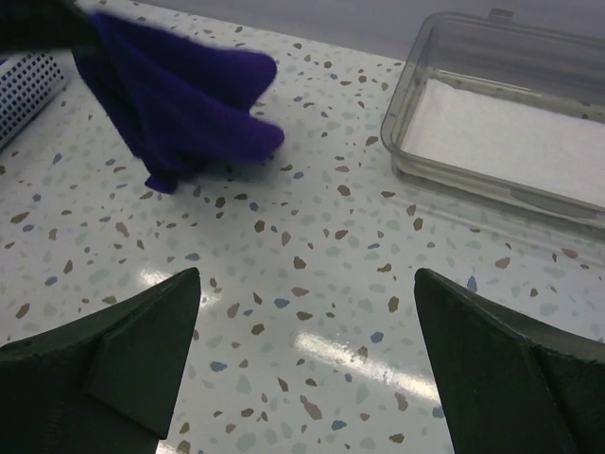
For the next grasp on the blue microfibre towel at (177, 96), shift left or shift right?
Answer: Left
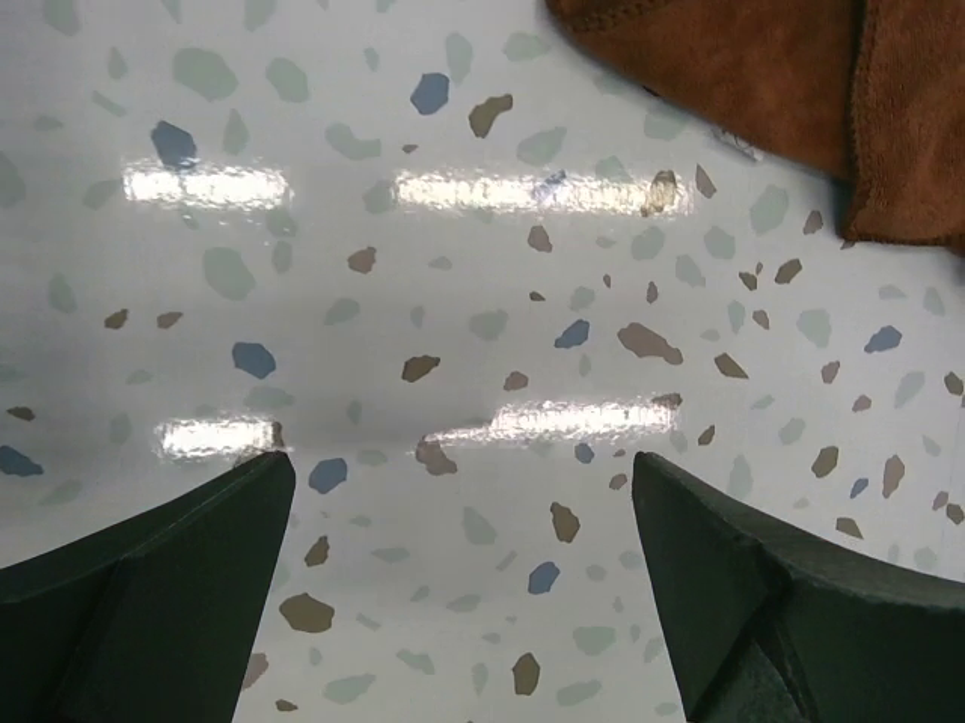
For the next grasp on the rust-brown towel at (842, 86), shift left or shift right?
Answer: Right
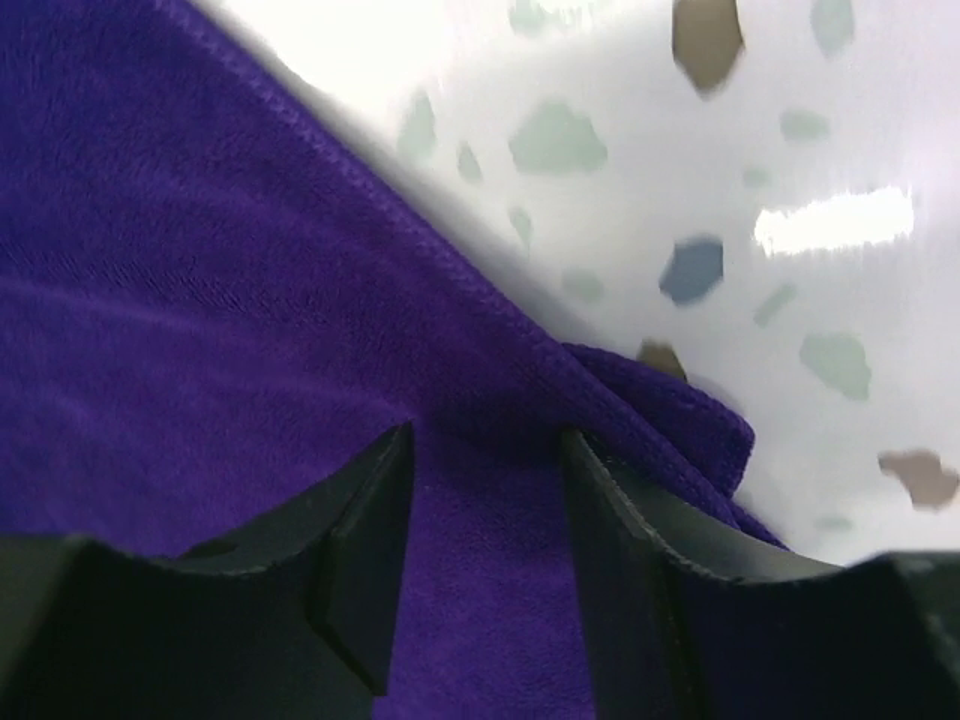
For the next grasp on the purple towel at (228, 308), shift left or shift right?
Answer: Left
